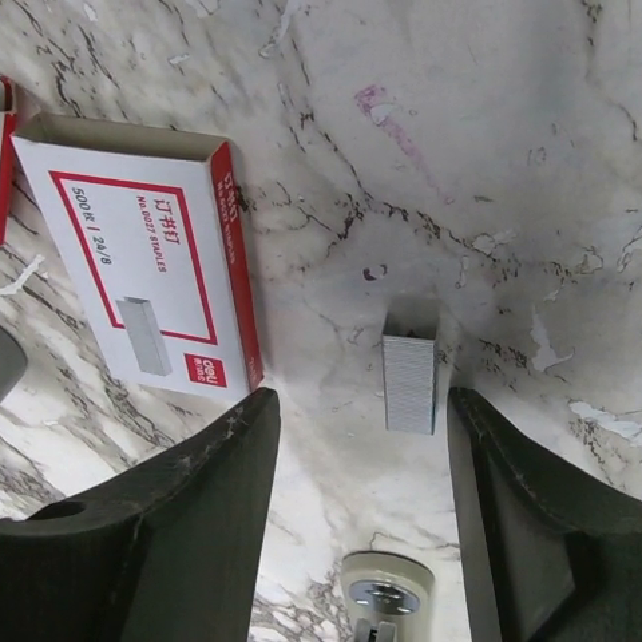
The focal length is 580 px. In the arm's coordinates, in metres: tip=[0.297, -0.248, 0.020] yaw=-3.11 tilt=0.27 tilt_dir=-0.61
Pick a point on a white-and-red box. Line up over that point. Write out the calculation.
White-and-red box: pixel (131, 183)
Going straight down, the gripper lands at: (371, 385)
Gap right in the image ~ -0.041 m
Gap up in the image ~ 0.061 m
Image right, in the arm's axes = (cos(yaw), sin(yaw)) = (cos(-3.11), sin(-3.11)) = (-1.000, -0.032)
Image up, in the arm's axes = (-sin(yaw), cos(yaw)) = (0.032, -1.000)
Move = gap right * image right + gap up * image up = -0.041 * (-1.000, -0.032) + 0.061 * (0.032, -1.000) = (0.043, -0.060) m
Target = tip + move = (0.297, -0.248) + (0.043, -0.060) = (0.340, -0.308) m
Length of the move = sqrt(0.043**2 + (-0.060)**2) = 0.074 m
Lined up to begin with (within 0.02 m)? 0.074 >= 0.02, so no
